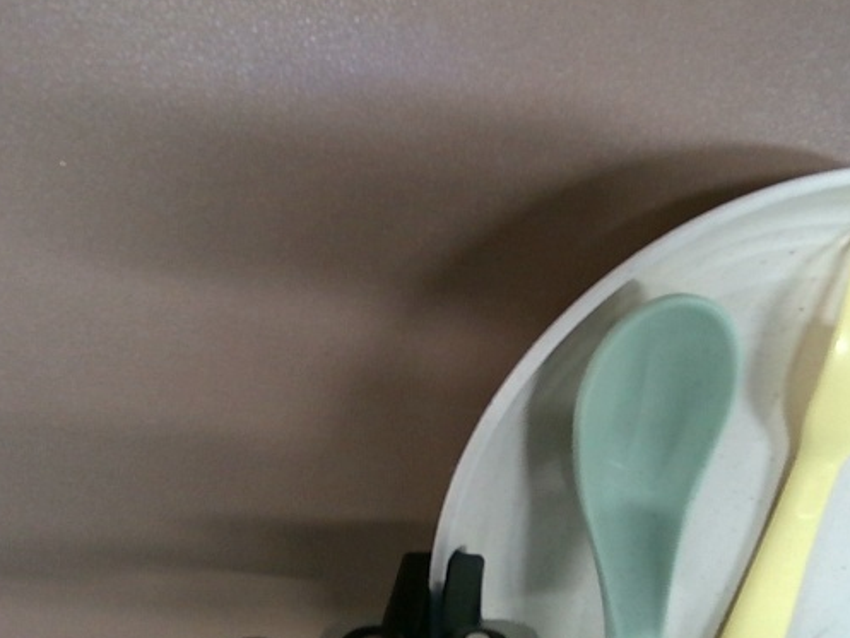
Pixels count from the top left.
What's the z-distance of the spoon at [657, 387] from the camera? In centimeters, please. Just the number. 15.6
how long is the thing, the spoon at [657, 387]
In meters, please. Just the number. 0.074
